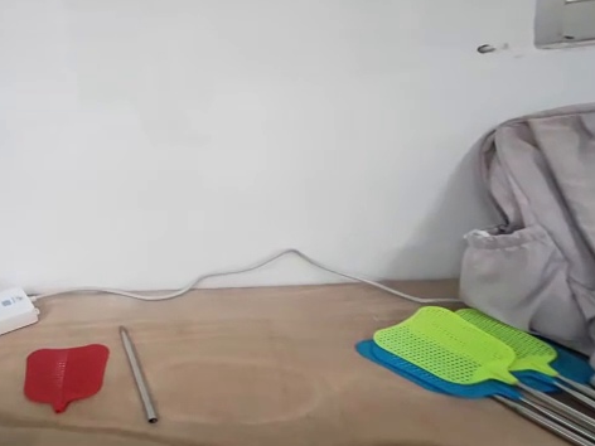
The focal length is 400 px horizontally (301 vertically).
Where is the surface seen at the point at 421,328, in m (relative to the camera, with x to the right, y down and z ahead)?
(0.126, 0.159, 0.633)

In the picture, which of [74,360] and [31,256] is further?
[31,256]

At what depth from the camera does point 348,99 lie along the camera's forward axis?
0.621m

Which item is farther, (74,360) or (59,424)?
(74,360)

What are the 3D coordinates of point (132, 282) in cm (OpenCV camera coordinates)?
(-25.8, 14.1, 65.8)

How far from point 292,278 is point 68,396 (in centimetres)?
41.1

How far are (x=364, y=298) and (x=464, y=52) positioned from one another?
0.472 meters

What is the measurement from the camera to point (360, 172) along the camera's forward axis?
68.1cm

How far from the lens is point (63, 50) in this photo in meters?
0.447

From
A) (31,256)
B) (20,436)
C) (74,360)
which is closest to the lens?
(20,436)

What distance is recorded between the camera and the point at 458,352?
1.964 feet

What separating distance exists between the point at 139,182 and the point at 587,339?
21.14 inches

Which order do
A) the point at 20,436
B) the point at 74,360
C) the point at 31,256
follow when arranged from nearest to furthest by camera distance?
1. the point at 20,436
2. the point at 74,360
3. the point at 31,256

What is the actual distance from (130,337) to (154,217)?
0.739ft

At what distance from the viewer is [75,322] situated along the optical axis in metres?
0.569

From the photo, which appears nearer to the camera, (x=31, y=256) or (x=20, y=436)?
(x=20, y=436)

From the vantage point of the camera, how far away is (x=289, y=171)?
2.128ft

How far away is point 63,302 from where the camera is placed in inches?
23.99

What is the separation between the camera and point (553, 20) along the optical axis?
0.701m

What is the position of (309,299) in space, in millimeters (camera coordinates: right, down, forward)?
(8, 148, 710)

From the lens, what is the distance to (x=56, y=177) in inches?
20.89

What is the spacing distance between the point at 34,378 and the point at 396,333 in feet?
1.452

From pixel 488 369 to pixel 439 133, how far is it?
374 mm
